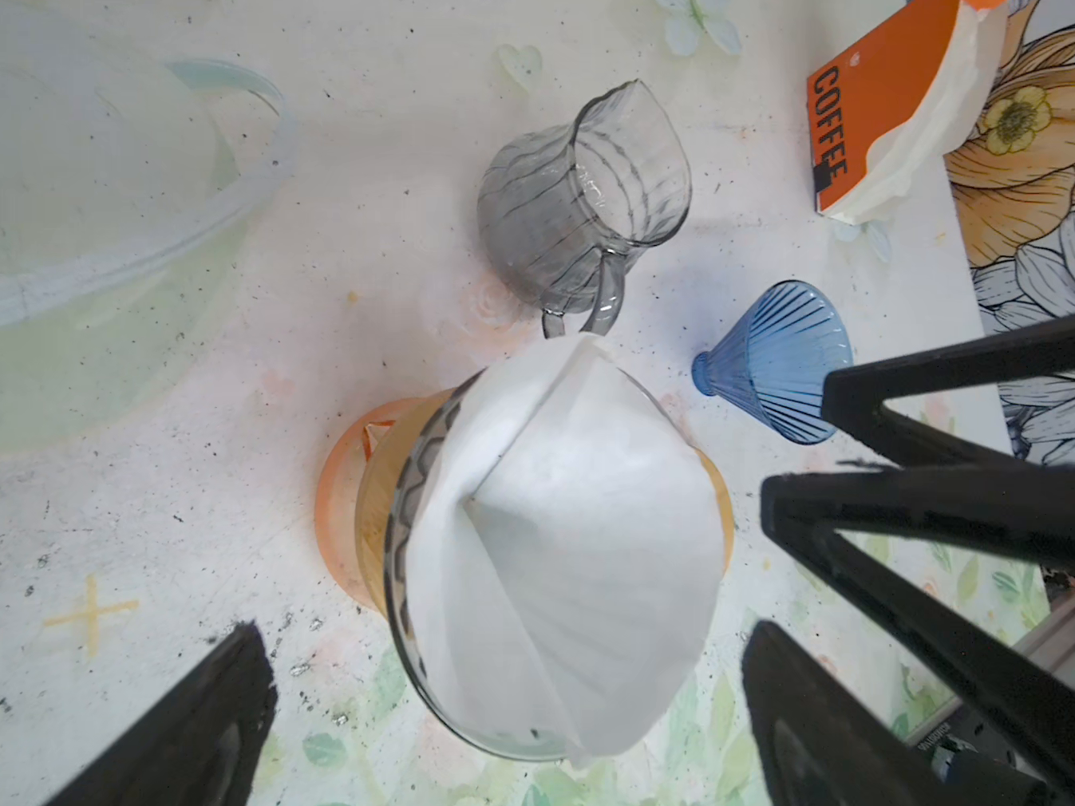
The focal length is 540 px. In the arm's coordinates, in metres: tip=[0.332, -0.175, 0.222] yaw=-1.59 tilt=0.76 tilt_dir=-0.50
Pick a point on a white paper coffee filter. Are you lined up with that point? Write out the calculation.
White paper coffee filter: pixel (567, 537)
Going straight down, the gripper lands at: (431, 603)
Offset right in the picture ≈ 0.065 m
Offset up in the picture ≈ 0.006 m
Picture right, in the arm's axes = (cos(yaw), sin(yaw)) = (cos(-1.59), sin(-1.59)) = (-0.019, -1.000)
Picture up, in the arm's axes = (-sin(yaw), cos(yaw)) = (1.000, -0.019)
Move = offset right · picture right + offset up · picture up = 0.065 · (-0.019, -1.000) + 0.006 · (1.000, -0.019) = (0.005, -0.065) m
New position = tip + move = (0.332, -0.175) + (0.005, -0.065) = (0.337, -0.240) m
Length of the move = √(0.005² + (-0.065)²) = 0.065 m
Lined up (within 0.02 m)? 0.065 ≥ 0.02, so no
